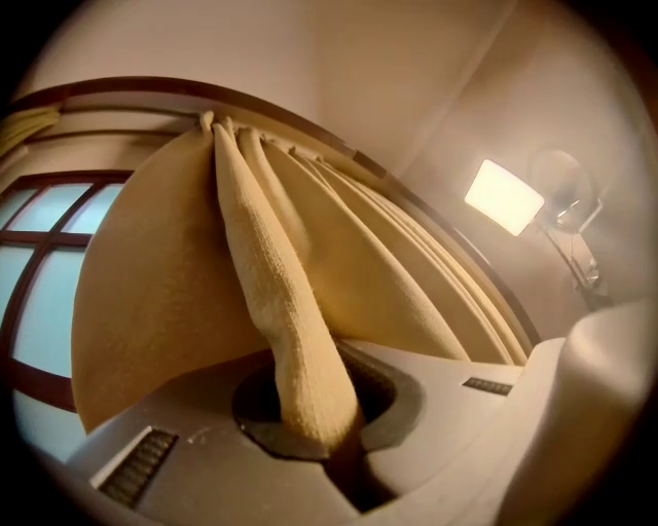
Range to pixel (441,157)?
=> Approx. 0.72 m.
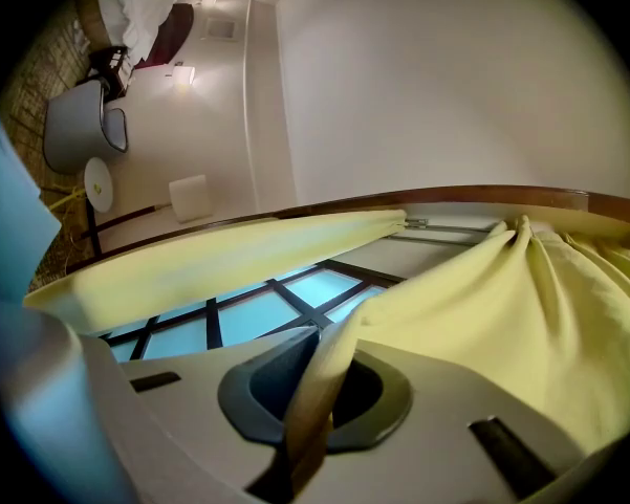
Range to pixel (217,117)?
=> Approx. 1.52 m.
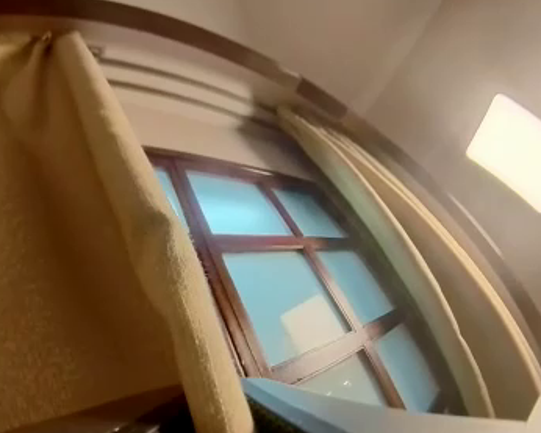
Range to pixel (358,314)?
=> Approx. 0.52 m.
